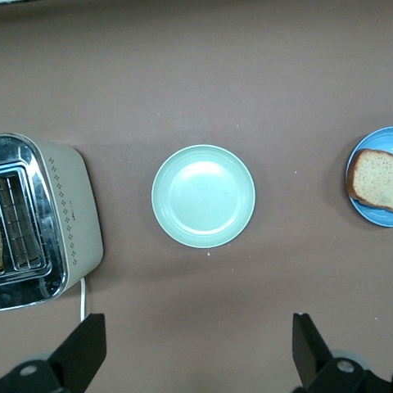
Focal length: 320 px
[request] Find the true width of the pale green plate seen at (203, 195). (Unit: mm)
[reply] 198 mm, roughly.
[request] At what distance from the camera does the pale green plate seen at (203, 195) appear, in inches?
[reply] It's about 24.6 in away.
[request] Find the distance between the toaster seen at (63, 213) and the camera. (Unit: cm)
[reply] 47.2 cm or so.
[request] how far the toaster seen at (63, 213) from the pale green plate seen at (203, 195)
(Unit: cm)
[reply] Somewhere around 25.5 cm.
